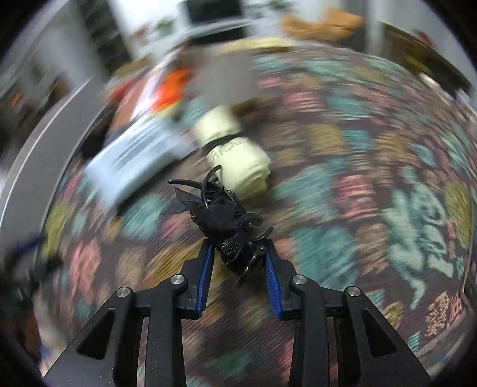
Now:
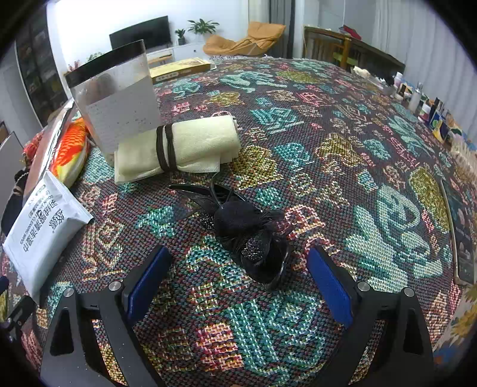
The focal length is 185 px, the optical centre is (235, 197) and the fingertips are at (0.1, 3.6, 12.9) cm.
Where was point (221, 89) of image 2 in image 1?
[303, 73]
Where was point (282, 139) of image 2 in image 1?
[349, 126]
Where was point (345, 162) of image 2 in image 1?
[393, 155]
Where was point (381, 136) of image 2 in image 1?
[431, 146]
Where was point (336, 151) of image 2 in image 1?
[389, 145]
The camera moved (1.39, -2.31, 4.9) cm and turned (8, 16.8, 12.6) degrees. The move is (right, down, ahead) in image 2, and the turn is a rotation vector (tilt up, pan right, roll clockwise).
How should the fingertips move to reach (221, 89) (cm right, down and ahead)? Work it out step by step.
Same point in image 1: (303, 73)
Lens distortion: too large to triangulate
Depth: about 26.2 cm
Right of the camera: about -2.3 cm
Down from the camera: about -17.5 cm
Offset = (right, down, depth) - fingertips = (-2.3, -17.5, 26.2) - (0.1, 3.6, 12.9) = (-2.4, -21.1, 13.3) cm
Would the fingertips close on that exact spot? no
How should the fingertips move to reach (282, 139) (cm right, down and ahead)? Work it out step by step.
Same point in image 1: (349, 126)
Lens distortion: too large to triangulate
Depth: about 17.8 cm
Right of the camera: about 4.8 cm
Down from the camera: about -5.9 cm
Offset = (right, down, depth) - fingertips = (4.8, -5.9, 17.8) - (0.1, 3.6, 12.9) = (4.7, -9.5, 4.9) cm
Would the fingertips close on that exact spot? no
